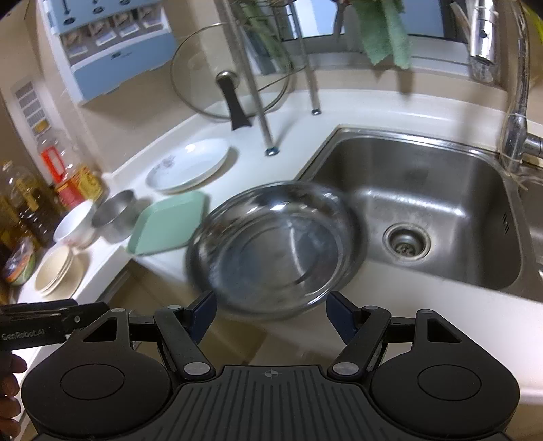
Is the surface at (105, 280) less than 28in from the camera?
Yes.
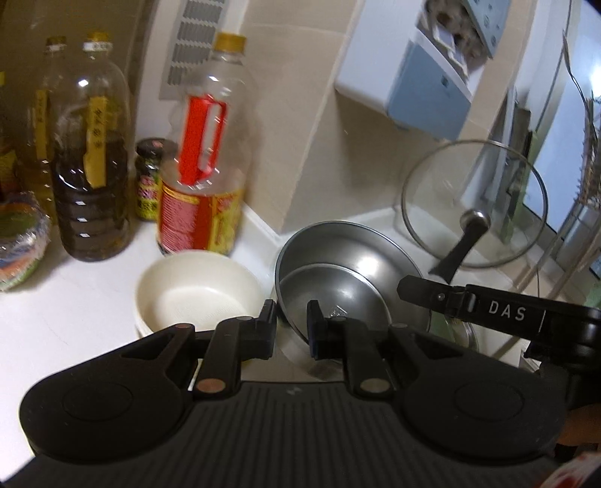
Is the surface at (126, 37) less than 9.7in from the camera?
No.
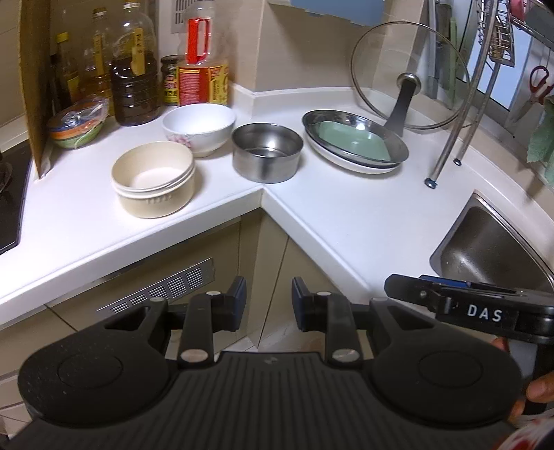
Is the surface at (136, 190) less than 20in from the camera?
Yes.
